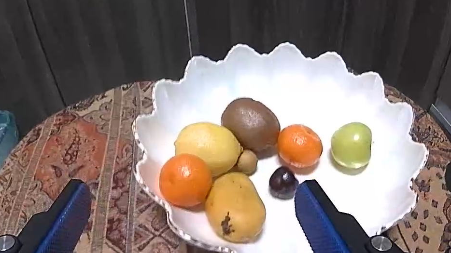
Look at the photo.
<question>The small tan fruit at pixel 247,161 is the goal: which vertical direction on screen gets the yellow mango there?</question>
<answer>up</answer>
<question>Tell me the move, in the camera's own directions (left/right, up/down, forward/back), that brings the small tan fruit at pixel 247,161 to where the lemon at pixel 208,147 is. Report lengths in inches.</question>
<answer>1.6 left, 0.7 up, 0.7 back</answer>
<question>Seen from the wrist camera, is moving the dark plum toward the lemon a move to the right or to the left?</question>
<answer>left</answer>
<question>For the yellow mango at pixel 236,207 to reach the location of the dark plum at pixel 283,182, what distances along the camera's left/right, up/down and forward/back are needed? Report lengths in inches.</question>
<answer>1.9 right, 0.4 up, 1.4 forward</answer>
